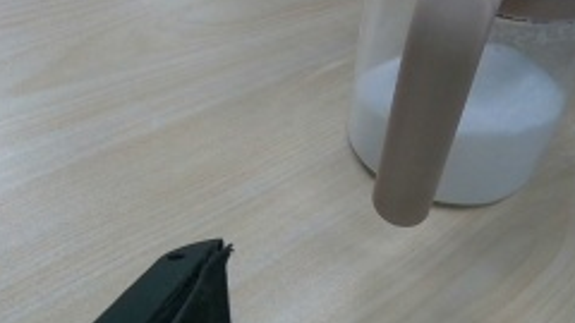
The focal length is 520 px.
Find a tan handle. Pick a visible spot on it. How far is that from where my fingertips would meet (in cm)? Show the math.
Where the fingertips would meet: pixel (411, 266), depth ≈ 11.4 cm
Tan handle: pixel (461, 1), depth ≈ 11.7 cm
Forward = object depth - fingertip depth = 11.7 - 11.4 = 0.3 cm
Right of the fingertips ≈ 1.2 cm
Down from the fingertips ≈ -6.0 cm
Total distance = √(forward² + right² + down²) = √(0.3² + 1.2² + (-6.0)²) = 6.1 cm
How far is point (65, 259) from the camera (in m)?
0.163
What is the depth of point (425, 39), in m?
0.122
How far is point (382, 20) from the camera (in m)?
0.166
